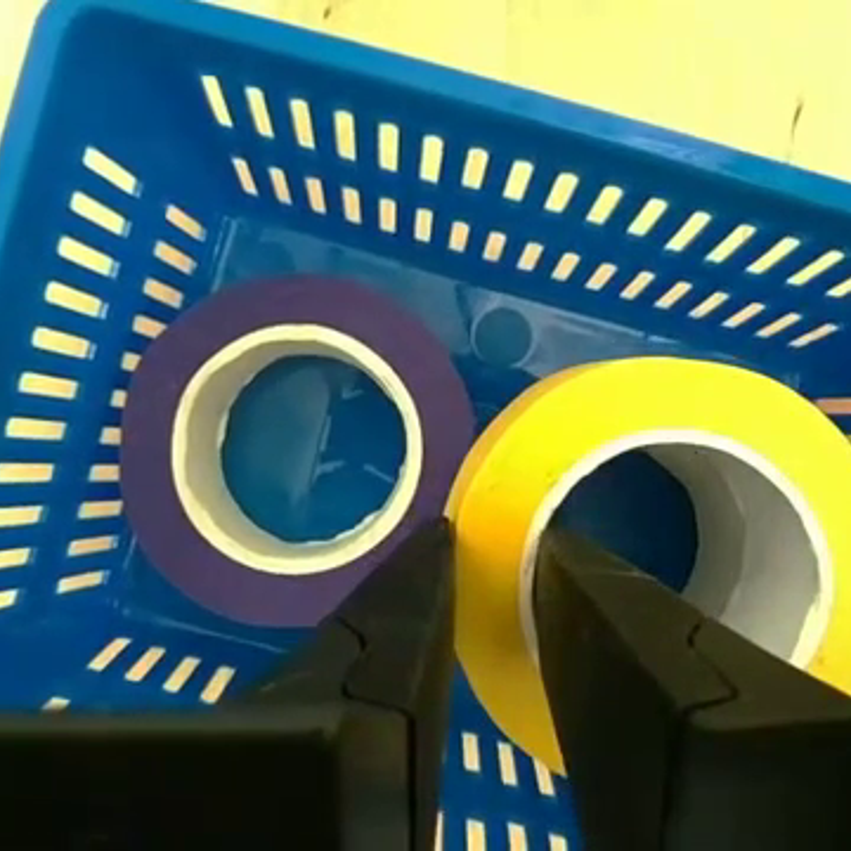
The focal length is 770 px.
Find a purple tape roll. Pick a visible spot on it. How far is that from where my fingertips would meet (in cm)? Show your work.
Where the fingertips would meet: at (500, 557), depth ≈ 10.9 cm
Purple tape roll: at (265, 580), depth ≈ 13.1 cm
Forward = object depth − fingertip depth = 13.1 − 10.9 = 2.2 cm
Right of the fingertips ≈ -3.8 cm
Down from the fingertips ≈ 0.8 cm
Distance = √(forward² + right² + down²) = √(2.2² + (-3.8)² + 0.8²) = 4.5 cm
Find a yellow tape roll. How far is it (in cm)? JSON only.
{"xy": [795, 566], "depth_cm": 11.1}
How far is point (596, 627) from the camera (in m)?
0.080
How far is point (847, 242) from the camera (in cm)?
11.1
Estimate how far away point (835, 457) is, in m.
0.107
